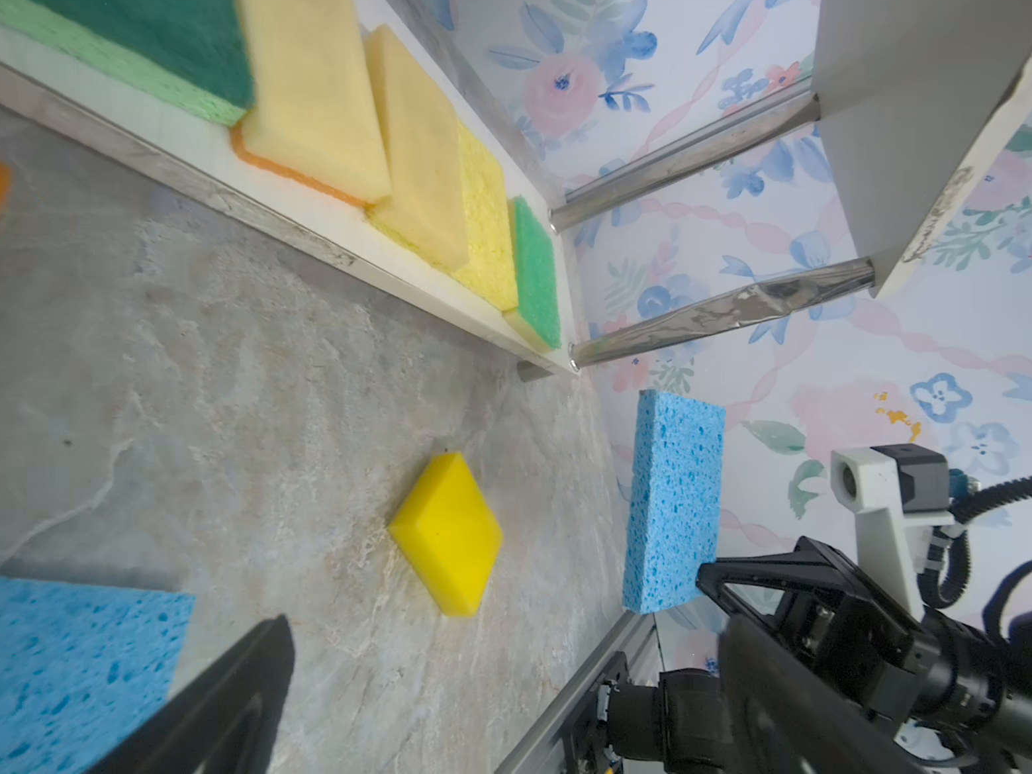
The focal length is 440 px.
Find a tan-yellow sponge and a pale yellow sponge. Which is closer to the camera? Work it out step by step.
Tan-yellow sponge: pixel (485, 275), depth ≈ 31.6 cm
Pale yellow sponge: pixel (419, 215), depth ≈ 24.8 cm
Comparison: 24.8 < 31.6
Closer to the camera: pale yellow sponge
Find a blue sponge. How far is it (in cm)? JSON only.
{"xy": [675, 510], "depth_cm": 27.1}
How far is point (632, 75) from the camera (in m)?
0.680
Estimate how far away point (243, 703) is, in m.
0.077
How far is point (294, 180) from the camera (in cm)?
20.0
